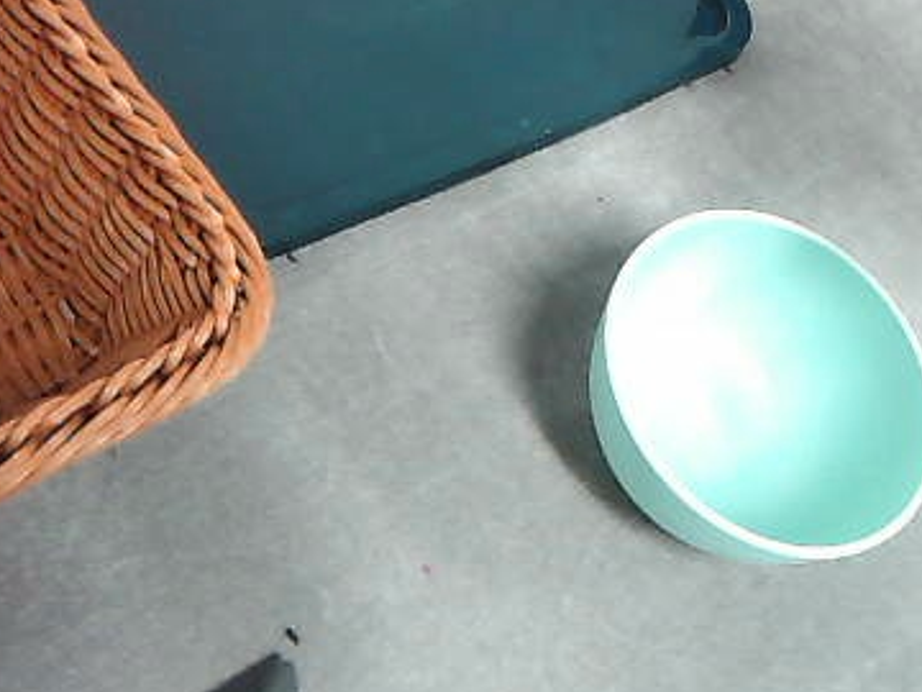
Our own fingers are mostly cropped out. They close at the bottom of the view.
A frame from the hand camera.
lateral correction for the bowl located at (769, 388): Right.
required end effector move to reach the dark tray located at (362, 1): 100 mm left / 59 mm up / 343 mm forward.
required lateral move for the basket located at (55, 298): Left.
forward distance from the gripper tips along the gripper's pointing direction to the basket: 210 mm.
